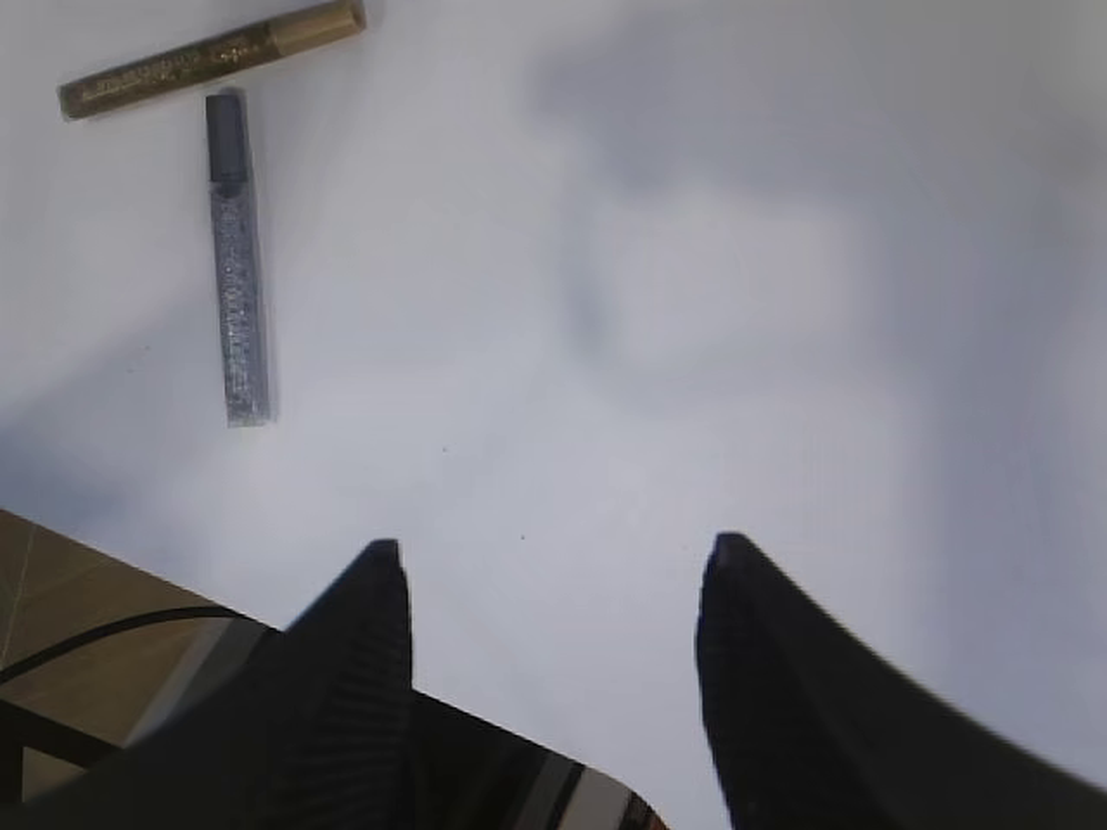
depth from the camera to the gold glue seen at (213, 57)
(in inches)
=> 12.9 in or so.
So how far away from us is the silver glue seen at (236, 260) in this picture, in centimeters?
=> Maybe 33.9 cm.
